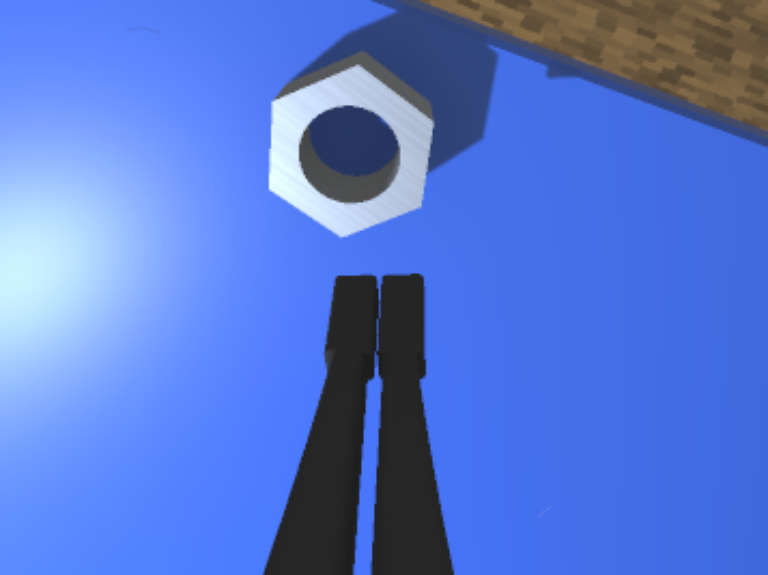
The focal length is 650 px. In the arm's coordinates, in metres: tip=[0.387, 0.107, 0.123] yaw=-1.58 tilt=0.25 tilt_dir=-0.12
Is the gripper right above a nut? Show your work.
Nut: pixel (330, 186)
Going straight down, the gripper lands at: (384, 214)
Gap right in the picture ~ -0.015 m
Gap up in the picture ~ 0.005 m
Picture right, in the arm's axes = (cos(yaw), sin(yaw)) = (cos(-1.58), sin(-1.58)) = (-0.009, -1.000)
Picture up, in the arm's axes = (-sin(yaw), cos(yaw)) = (1.000, -0.009)
Move = gap right * picture right + gap up * picture up = -0.015 * (-0.009, -1.000) + 0.005 * (1.000, -0.009) = (0.005, 0.015) m
Target = tip + move = (0.387, 0.107) + (0.005, 0.015) = (0.392, 0.122) m
Distance to move = sqrt(0.005**2 + 0.015**2) = 0.016 m
Lined up (within 0.02 m)? 0.016 < 0.02, so yes
